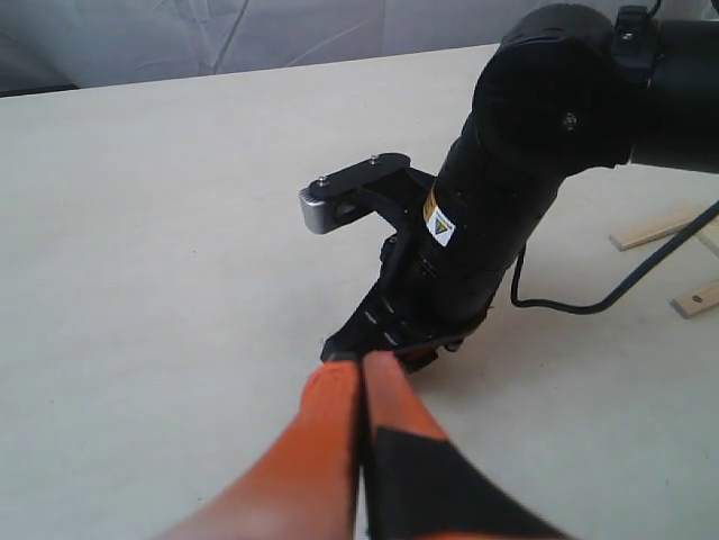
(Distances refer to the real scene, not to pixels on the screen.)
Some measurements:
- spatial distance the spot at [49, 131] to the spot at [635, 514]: 59.6 cm
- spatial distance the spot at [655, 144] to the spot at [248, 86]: 50.9 cm
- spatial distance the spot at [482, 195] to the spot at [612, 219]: 34.2 cm
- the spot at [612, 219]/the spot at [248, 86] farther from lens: the spot at [248, 86]
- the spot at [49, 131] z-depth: 55.6 cm
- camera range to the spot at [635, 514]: 35.6 cm
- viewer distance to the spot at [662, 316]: 46.2 cm
